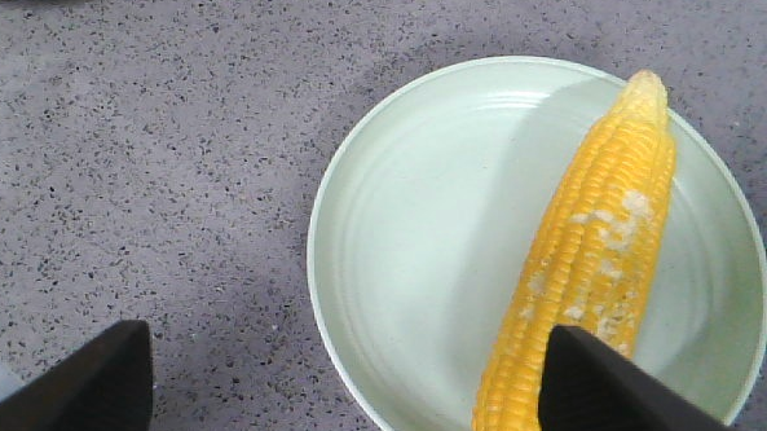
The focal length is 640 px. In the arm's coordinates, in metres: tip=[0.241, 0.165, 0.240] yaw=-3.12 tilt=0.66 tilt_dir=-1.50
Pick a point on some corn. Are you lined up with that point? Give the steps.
Corn: at (587, 275)
Going straight down, the gripper lands at: (356, 386)
Gap right in the image ≈ 0.082 m
Gap up in the image ≈ 0.039 m
Image right, in the arm's axes = (cos(yaw), sin(yaw)) = (cos(-3.12), sin(-3.12)) = (-1.000, -0.022)
Image up, in the arm's axes = (-sin(yaw), cos(yaw)) = (0.022, -1.000)
Move = gap right × image right + gap up × image up = 0.082 × (-1.000, -0.022) + 0.039 × (0.022, -1.000) = (-0.081, -0.041) m
Target = tip + move = (0.241, 0.165) + (-0.081, -0.041) = (0.160, 0.124) m
Length of the move = √((-0.081)² + (-0.041)²) = 0.091 m
Lined up (within 0.02 m)? 0.091 ≥ 0.02, so no
